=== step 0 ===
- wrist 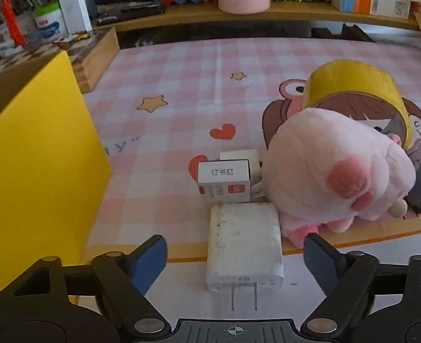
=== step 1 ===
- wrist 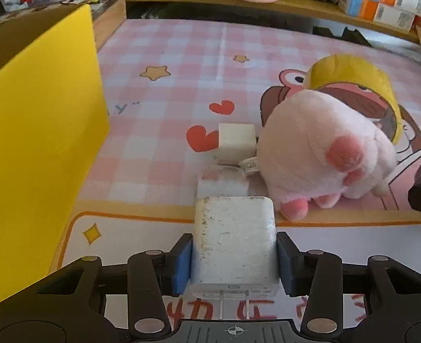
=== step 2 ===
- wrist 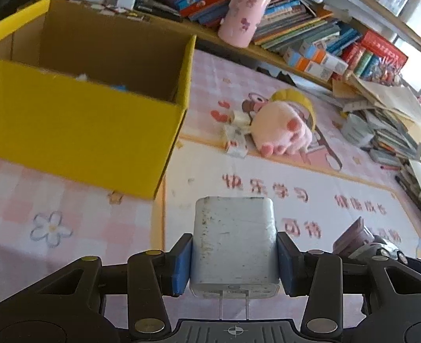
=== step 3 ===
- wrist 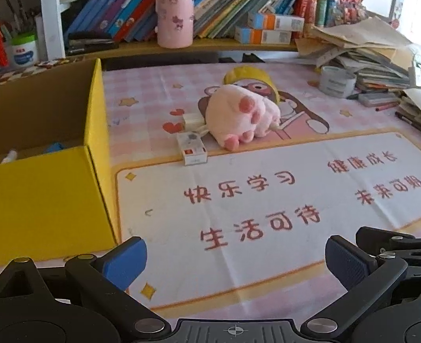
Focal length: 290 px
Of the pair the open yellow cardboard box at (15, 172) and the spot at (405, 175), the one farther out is the spot at (405, 175).
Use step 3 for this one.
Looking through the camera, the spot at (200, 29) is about 70cm away.
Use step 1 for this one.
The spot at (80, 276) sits 9cm from the camera.
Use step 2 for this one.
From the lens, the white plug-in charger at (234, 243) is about 13cm away.
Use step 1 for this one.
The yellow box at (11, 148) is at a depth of 12cm.
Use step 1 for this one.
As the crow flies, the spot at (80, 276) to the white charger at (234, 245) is 7cm.
